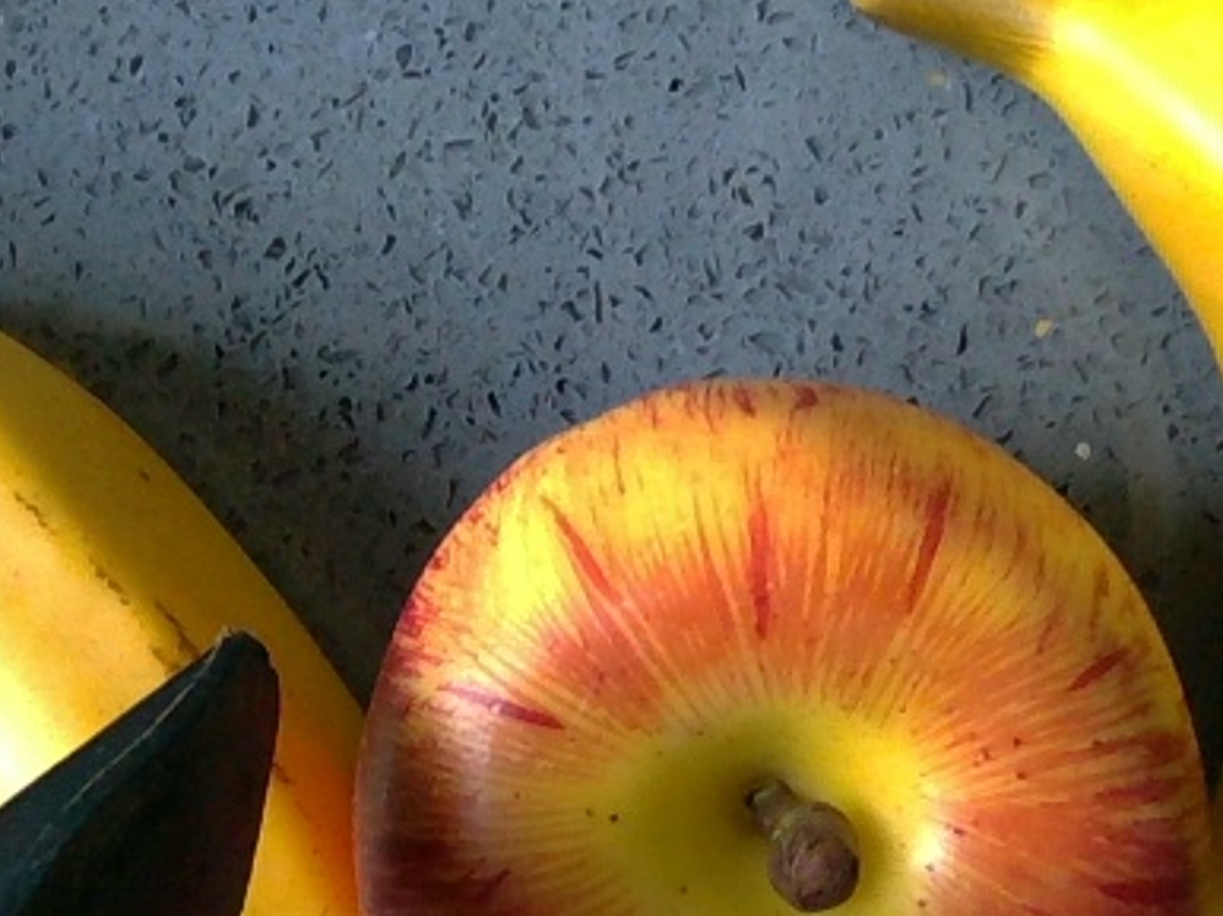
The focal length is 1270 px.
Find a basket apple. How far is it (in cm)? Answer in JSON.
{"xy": [777, 816], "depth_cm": 9.6}
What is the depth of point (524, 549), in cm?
9.6
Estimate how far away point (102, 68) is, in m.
0.170
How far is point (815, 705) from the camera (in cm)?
9.2
